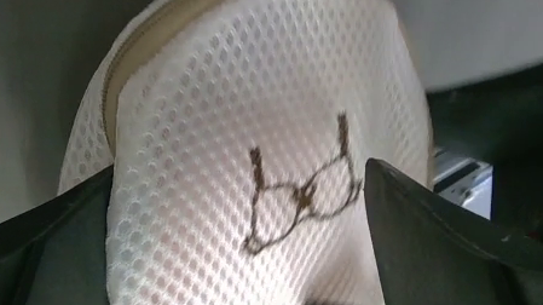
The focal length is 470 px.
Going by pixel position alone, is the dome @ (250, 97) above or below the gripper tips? above
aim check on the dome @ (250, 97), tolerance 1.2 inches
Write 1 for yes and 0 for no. 1
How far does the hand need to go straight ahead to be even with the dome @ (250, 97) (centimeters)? 1.4 centimeters
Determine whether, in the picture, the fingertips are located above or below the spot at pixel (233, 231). above
